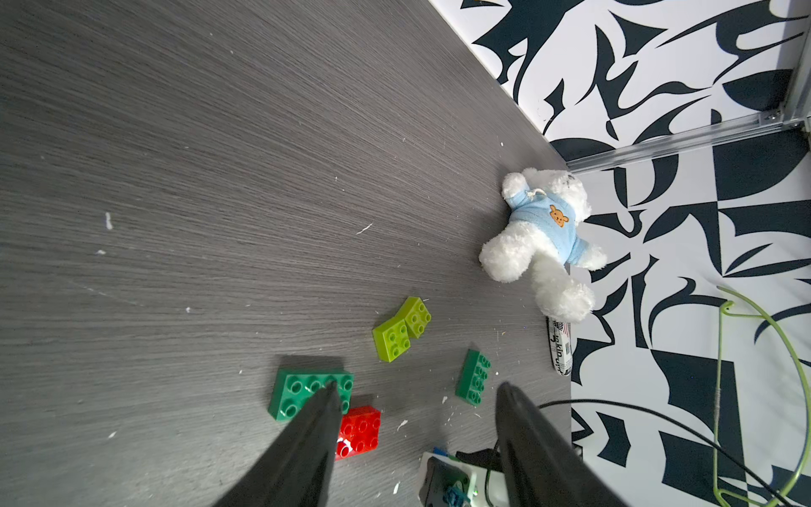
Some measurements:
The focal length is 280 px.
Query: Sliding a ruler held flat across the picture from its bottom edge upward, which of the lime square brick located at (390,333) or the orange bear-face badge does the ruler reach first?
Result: the lime square brick
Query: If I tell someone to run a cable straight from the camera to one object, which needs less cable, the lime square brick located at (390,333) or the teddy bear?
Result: the lime square brick
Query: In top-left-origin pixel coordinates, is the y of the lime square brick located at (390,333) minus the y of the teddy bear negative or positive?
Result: positive
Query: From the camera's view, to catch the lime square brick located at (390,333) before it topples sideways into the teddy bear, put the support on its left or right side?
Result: right
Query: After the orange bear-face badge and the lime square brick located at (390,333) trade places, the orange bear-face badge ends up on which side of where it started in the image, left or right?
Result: left
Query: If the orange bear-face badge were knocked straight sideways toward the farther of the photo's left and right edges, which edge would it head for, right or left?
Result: left
